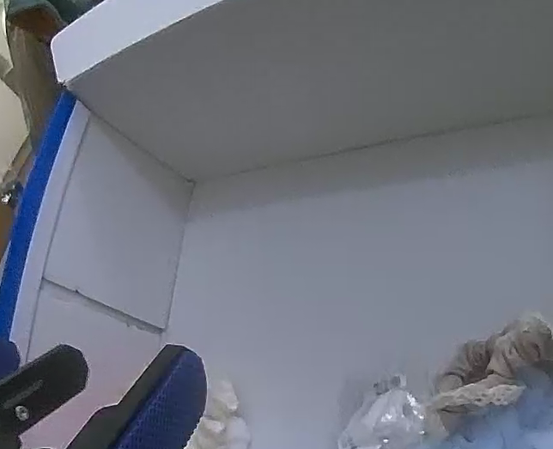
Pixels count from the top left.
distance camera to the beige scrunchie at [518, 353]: 163mm
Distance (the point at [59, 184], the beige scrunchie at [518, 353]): 250mm
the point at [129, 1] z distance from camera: 348mm
